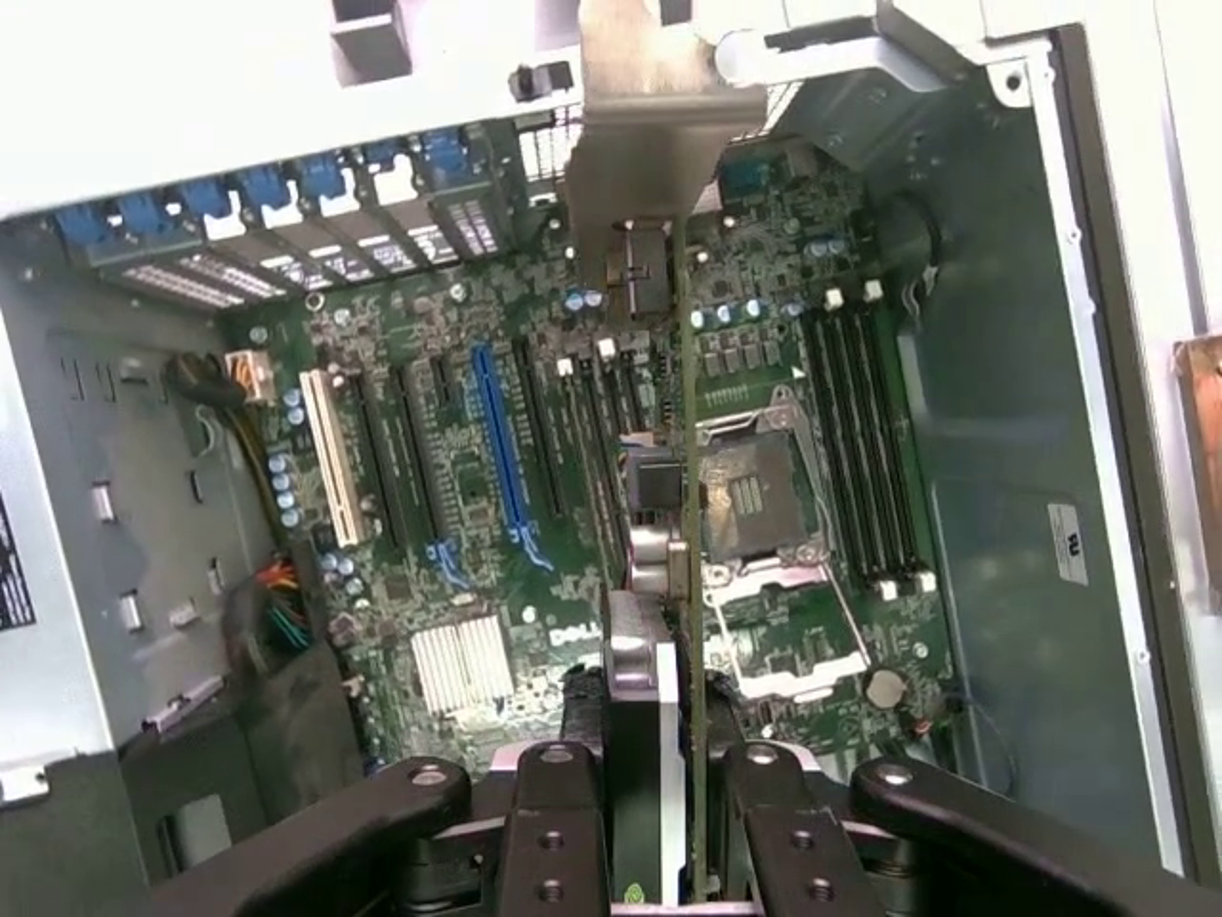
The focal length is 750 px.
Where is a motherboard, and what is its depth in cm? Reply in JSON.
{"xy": [455, 415], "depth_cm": 37.4}
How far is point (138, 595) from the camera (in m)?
0.260
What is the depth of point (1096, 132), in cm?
23.1
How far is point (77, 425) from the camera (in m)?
0.247
